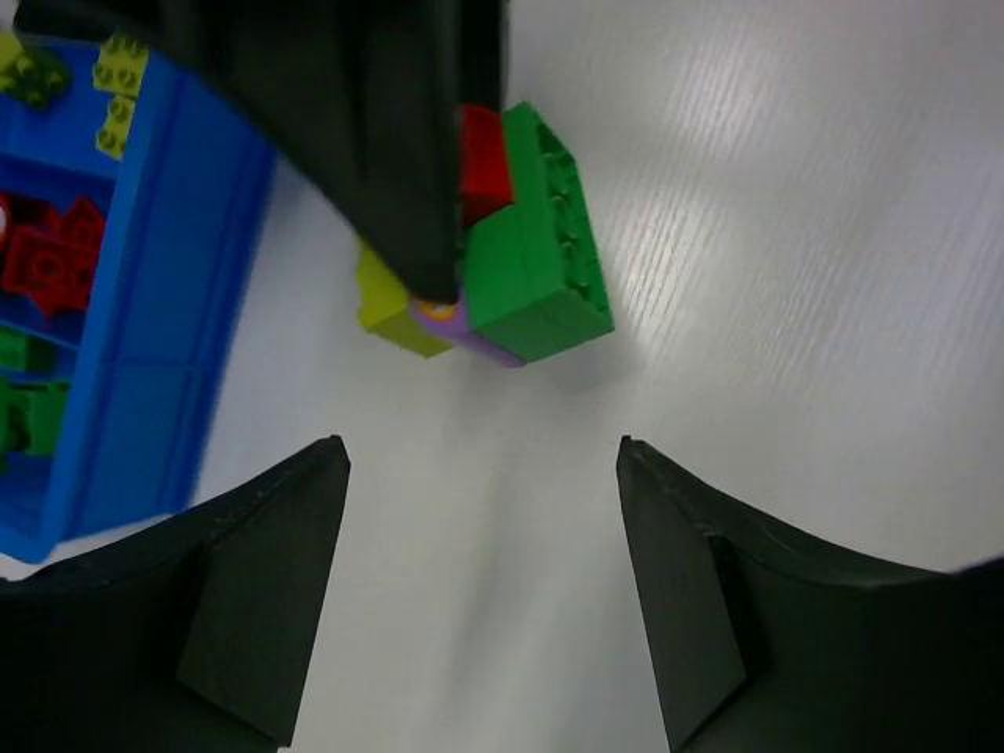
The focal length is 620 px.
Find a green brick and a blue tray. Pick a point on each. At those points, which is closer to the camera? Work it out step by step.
Green brick: at (22, 352), depth ≈ 34.2 cm
Blue tray: at (182, 200), depth ≈ 27.9 cm
Comparison: 27.9 < 34.2
Closer to the camera: blue tray
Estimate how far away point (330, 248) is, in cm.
32.0
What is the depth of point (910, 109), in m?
0.253
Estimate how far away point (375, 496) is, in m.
0.311
